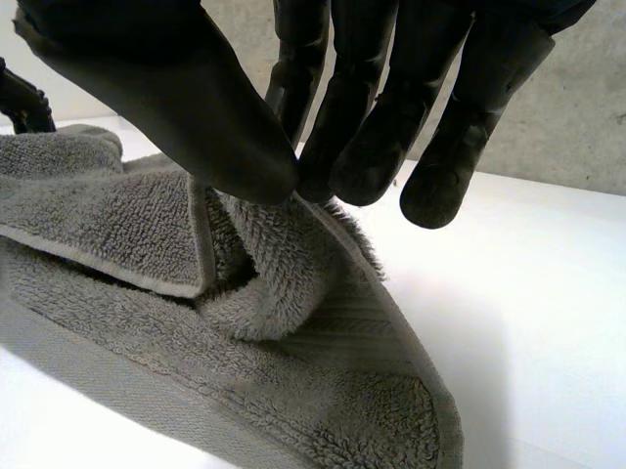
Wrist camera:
Distance to point (491, 173) exceeds distance to point (586, 100) by how much? In cm, please. Round it. Write numbers in words.
Eight centimetres.
How far does point (584, 145) lie from the point of view of this shot? In cm, please. Round it. Write numbers in words.
Fifty-six centimetres.
Distance of point (604, 55) from the lens? In cm, please. Round it. Write numbers in words.
Fifty-two centimetres.
At what distance from the camera does point (544, 195) appear? In cm, please. Round it. Write numbers in words.
Fifty-three centimetres.
Determine whether point (29, 61) is located at a distance greater than 200 centimetres from the camera. Write 1 for yes and 0 for no.
0
